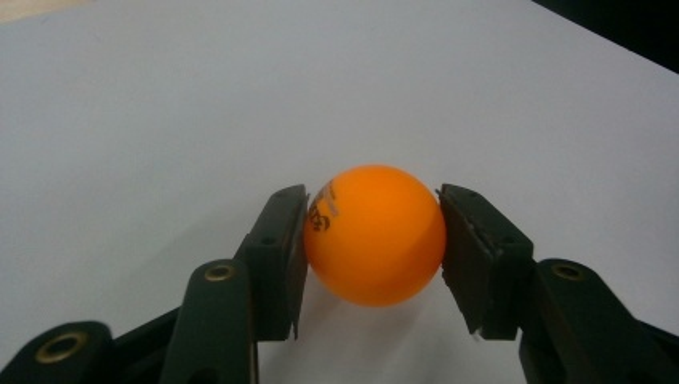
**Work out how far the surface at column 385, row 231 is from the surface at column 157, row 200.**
10.3 centimeters

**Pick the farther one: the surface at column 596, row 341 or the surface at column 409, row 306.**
The surface at column 409, row 306

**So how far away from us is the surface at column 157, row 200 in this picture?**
13.6 centimeters

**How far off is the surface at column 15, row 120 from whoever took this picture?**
14.5 centimeters

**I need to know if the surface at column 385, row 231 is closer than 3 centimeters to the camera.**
No

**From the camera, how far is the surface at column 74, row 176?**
13.5 centimeters

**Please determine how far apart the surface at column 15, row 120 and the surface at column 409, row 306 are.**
17.8 centimeters

